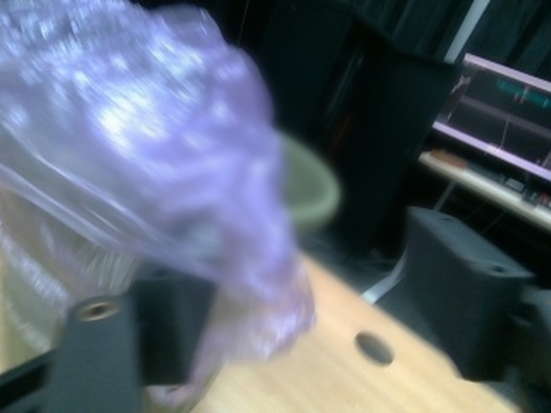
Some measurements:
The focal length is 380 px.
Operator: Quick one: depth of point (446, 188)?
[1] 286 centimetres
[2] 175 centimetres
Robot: [2]
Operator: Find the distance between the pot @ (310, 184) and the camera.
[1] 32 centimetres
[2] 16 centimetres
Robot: [1]
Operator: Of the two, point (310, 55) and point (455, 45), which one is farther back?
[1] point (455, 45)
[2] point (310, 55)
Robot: [1]
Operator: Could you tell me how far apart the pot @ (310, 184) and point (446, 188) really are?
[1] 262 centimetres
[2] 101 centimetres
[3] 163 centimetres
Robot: [3]
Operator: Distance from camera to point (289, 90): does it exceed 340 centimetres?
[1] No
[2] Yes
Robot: [1]
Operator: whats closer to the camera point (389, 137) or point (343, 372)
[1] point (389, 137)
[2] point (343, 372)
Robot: [2]
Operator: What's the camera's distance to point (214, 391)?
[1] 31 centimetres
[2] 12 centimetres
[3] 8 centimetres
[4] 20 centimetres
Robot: [1]
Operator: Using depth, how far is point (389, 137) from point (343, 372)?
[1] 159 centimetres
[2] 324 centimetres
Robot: [1]
